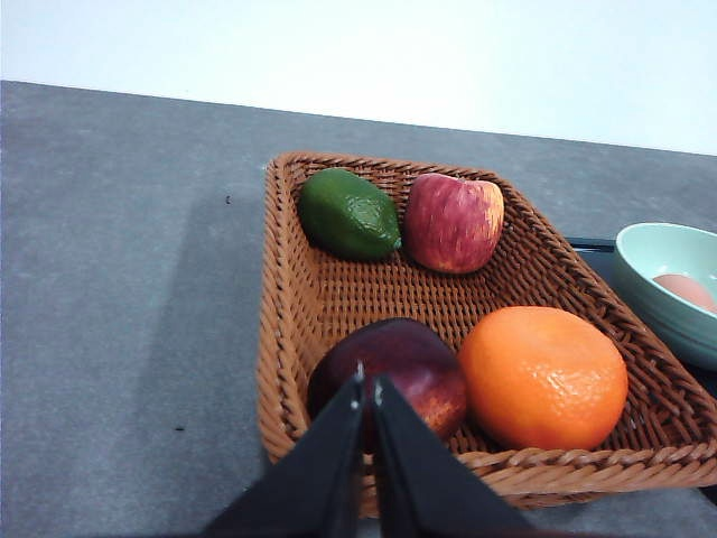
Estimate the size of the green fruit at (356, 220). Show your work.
Physical size ≈ 7.8 cm
Edges: (302, 193), (400, 242)
Size in the image = √((400 − 302)² + (242 − 193)²) = 110 px
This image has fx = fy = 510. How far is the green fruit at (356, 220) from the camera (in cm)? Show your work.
Depth = focal length × physical size / size in the image = 510 × 7.8 / 110 = 36.2 cm
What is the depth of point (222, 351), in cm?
29.4
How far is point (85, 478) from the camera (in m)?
0.218
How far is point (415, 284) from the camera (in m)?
0.364
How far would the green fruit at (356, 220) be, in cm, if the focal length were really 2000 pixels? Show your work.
Depth = focal length × physical size / size in the image = 2000 × 7.8 / 110 = 141.8 cm
